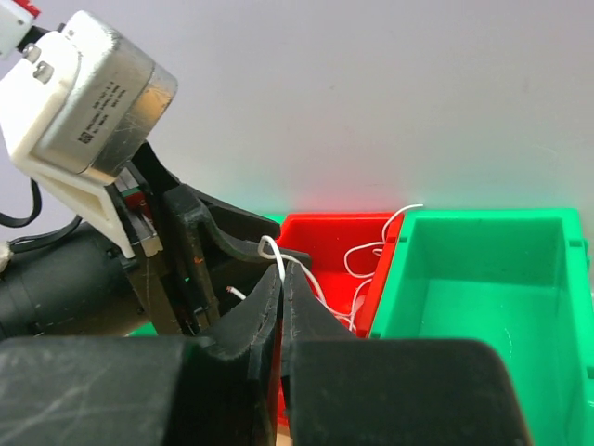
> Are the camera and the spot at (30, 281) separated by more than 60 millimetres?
Yes.
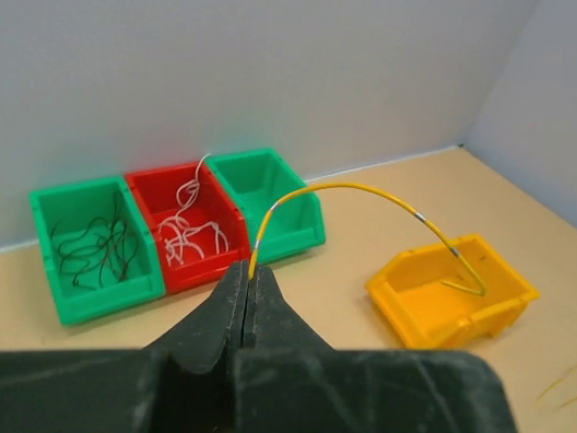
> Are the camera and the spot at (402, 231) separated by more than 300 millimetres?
Yes.
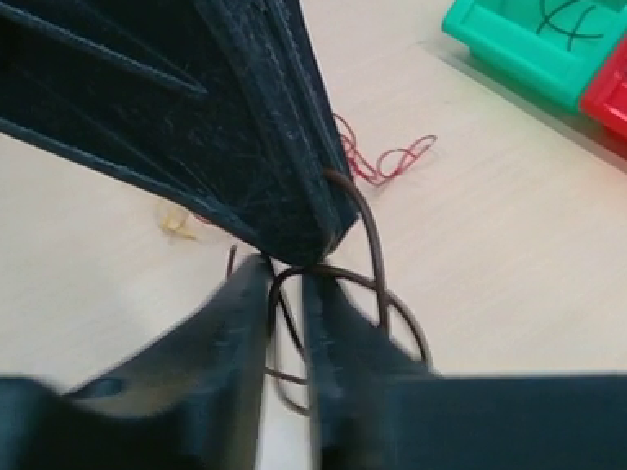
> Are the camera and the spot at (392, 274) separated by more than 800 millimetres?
No.
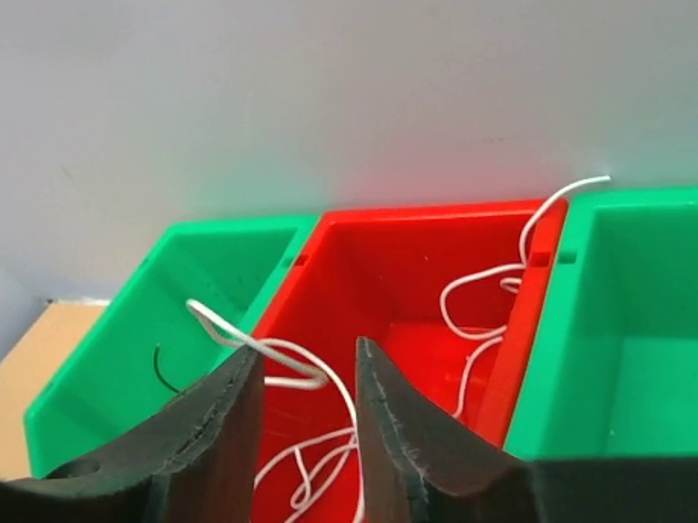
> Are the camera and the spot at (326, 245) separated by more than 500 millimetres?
No.
